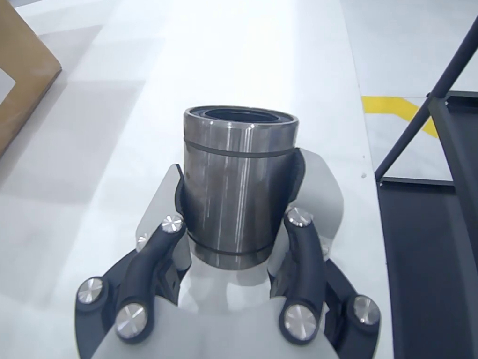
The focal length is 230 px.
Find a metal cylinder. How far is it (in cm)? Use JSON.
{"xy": [239, 152], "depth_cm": 8.6}
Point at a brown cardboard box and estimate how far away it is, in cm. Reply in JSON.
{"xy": [10, 35], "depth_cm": 22.4}
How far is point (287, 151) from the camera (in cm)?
9.6
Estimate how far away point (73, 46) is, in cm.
32.1
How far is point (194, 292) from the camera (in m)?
0.14
